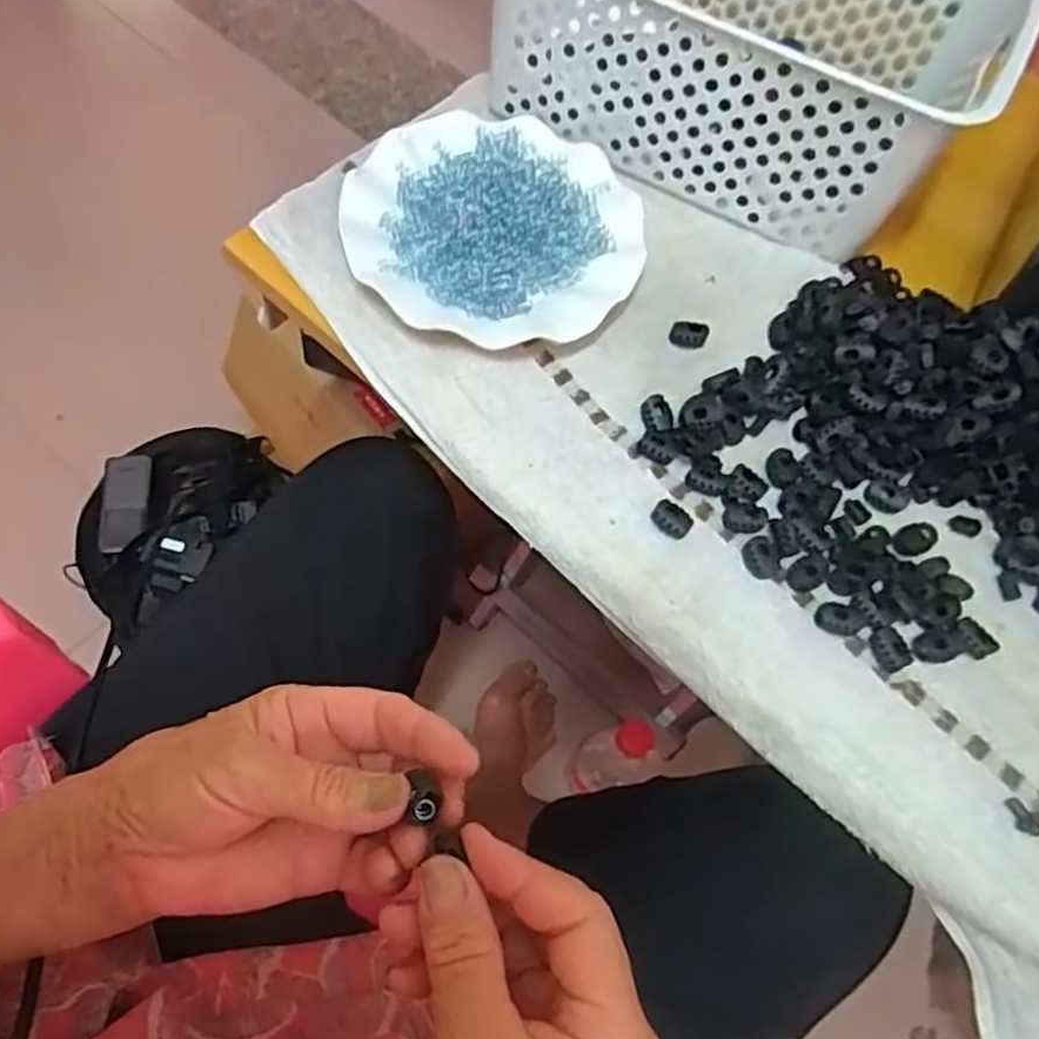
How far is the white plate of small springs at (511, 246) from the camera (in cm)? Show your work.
Endpoints: (339, 231), (644, 231)
Physical span ≈ 18.4 cm
Span in the image = 644 - 339 = 305 px
Focal length ≈ 790 px
Depth = focal length · physical span / span in the image = 790 · 18.4 / 305 = 47.7 cm
